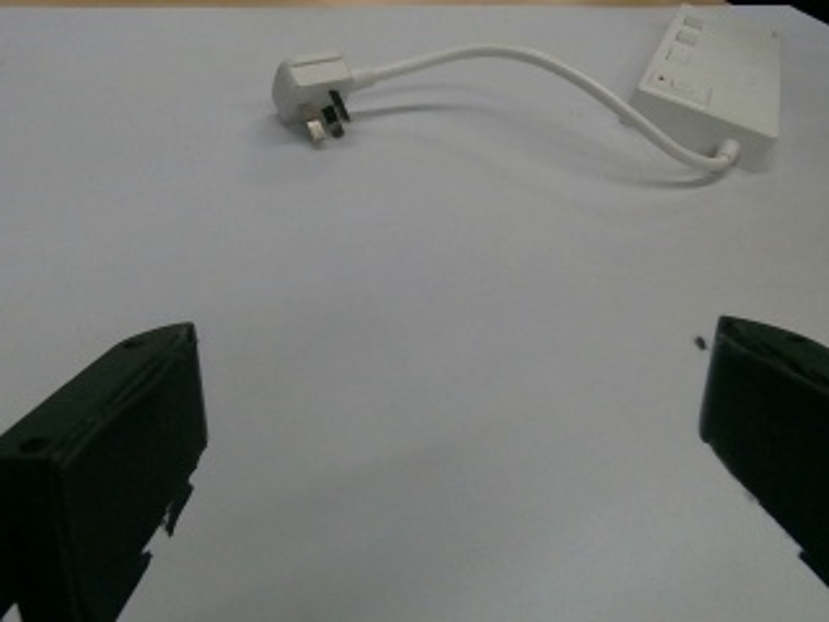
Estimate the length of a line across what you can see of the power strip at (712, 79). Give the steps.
Physical span: about 8.6 cm
Opposite edges: (657, 52), (777, 112)
Span in pixels = sqrt((777 - 657)^2 + (112 - 52)^2) = 134 px
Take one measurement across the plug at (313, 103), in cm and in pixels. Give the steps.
Physical span: about 4.0 cm
Opposite edges: (313, 55), (313, 138)
Span in pixels = 138 - 55 = 83 px
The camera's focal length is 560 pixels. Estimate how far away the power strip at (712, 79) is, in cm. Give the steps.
Depth = focal length * physical span / span in pixels = 560 * 8.6 / 134 = 35.9 cm
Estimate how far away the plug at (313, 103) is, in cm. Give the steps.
Depth = focal length * physical span / span in pixels = 560 * 4.0 / 83 = 27.0 cm
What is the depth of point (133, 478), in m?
0.07
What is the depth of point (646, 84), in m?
0.34
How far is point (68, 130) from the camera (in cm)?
26.8
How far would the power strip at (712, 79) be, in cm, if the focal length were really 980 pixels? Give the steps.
Depth = focal length * physical span / span in pixels = 980 * 8.6 / 134 = 62.9 cm
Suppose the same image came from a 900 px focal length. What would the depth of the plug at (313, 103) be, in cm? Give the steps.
Depth = focal length * physical span / span in pixels = 900 * 4.0 / 83 = 43.4 cm
